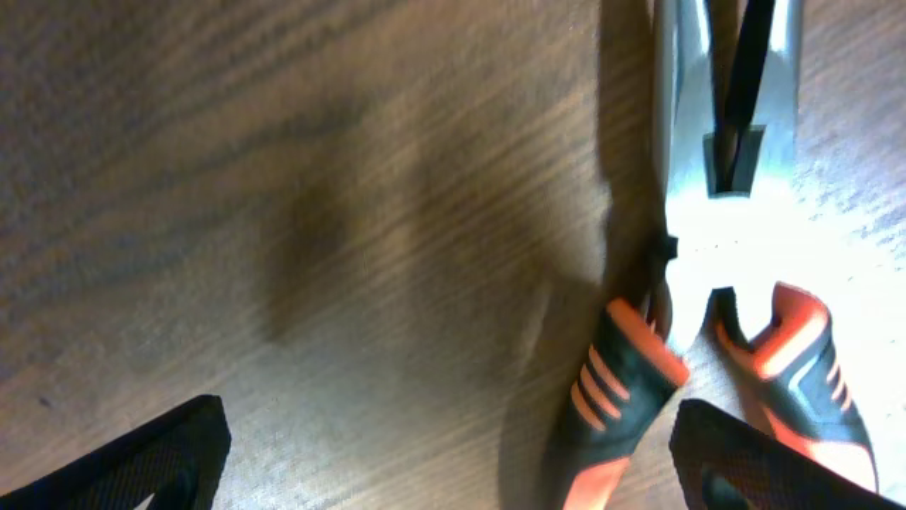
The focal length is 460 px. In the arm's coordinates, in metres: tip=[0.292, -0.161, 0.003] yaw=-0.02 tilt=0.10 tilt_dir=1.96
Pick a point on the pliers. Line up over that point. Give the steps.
Pliers: at (725, 157)
Where the gripper would land: (451, 379)
Error right in the image: about 0.049 m
Error up in the image: about 0.054 m
Image right, in the arm's axes = (cos(yaw), sin(yaw)) = (cos(-0.02), sin(-0.02)) = (1.000, -0.020)
Image up, in the arm's axes = (-sin(yaw), cos(yaw)) = (0.020, 1.000)
Move = error right * image right + error up * image up = 0.049 * (1.000, -0.020) + 0.054 * (0.020, 1.000) = (0.050, 0.053) m
New position = tip + move = (0.292, -0.161) + (0.050, 0.053) = (0.342, -0.108) m
Length of the move = sqrt(0.050^2 + 0.053^2) = 0.073 m
Lined up already (within 0.02 m)? 0.073 >= 0.02, so no
